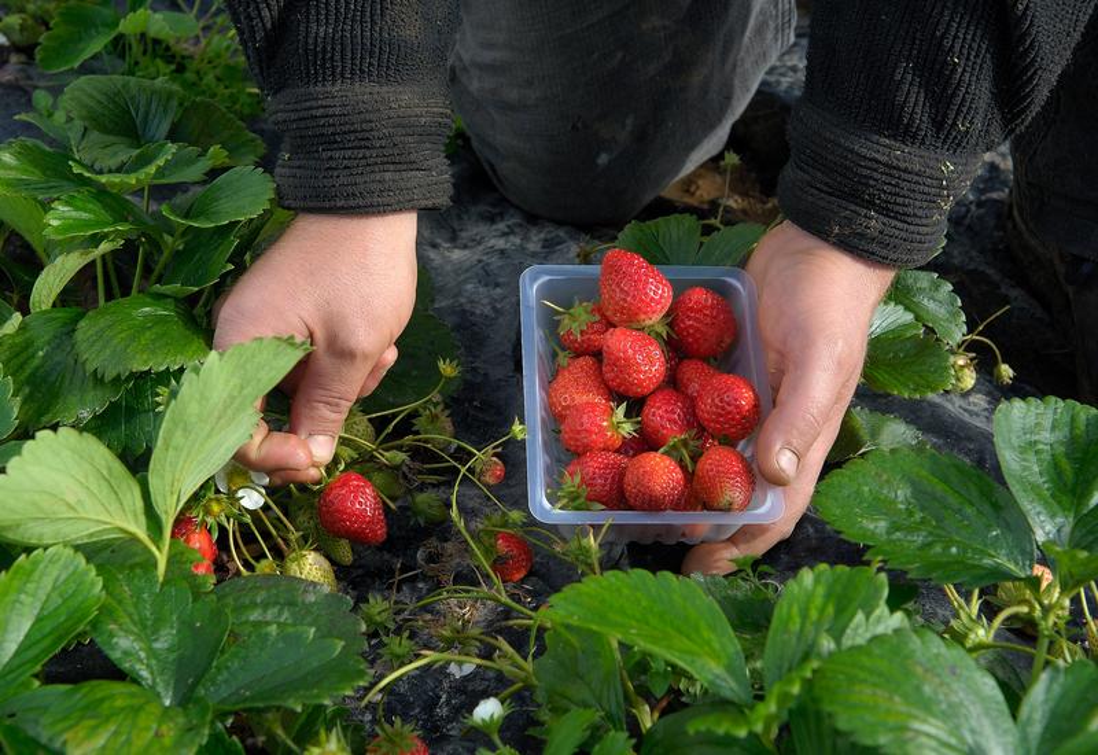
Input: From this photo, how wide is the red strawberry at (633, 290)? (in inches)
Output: around 1.5 inches
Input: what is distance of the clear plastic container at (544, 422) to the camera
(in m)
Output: around 0.933 metres
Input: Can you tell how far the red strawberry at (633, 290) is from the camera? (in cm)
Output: around 90.3 centimetres
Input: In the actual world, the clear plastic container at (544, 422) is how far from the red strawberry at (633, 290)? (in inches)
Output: around 3.6 inches
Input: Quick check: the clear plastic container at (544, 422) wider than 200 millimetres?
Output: no
